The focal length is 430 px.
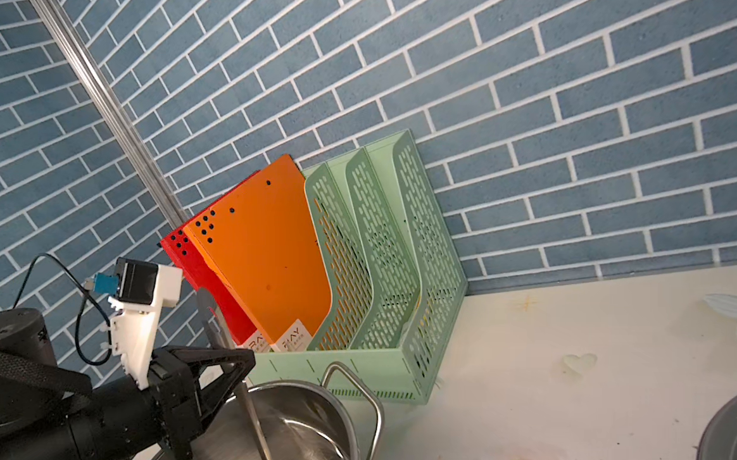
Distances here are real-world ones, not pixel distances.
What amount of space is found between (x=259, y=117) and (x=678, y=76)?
1.908 feet

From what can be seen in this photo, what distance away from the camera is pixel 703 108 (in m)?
0.551

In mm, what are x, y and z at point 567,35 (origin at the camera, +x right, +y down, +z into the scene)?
(226, -212, 566)

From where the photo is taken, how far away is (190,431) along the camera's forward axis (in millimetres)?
306

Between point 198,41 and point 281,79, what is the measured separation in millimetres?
174

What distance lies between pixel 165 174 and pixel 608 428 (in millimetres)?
906

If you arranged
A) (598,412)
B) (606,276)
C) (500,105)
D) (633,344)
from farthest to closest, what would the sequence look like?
1. (606,276)
2. (500,105)
3. (633,344)
4. (598,412)

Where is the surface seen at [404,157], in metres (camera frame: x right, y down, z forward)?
(0.048, -0.099, 0.658)

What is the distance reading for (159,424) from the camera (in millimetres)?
301

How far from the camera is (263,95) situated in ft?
2.455

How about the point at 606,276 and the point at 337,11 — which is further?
the point at 606,276

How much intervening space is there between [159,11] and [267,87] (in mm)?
243

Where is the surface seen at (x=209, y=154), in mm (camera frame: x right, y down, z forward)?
(-334, -146, 856)

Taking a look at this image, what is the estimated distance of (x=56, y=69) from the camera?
31.40 inches

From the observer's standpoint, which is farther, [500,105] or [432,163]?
[432,163]

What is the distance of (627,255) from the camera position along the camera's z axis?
0.659m

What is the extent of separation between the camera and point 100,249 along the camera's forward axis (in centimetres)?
80.5

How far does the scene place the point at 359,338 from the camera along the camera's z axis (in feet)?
2.120

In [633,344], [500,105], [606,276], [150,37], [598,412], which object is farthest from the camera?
[150,37]

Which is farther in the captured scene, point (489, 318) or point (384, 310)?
point (384, 310)

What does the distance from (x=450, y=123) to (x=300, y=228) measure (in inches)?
11.14

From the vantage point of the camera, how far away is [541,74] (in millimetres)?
597

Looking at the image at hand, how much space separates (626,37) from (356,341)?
0.476 meters
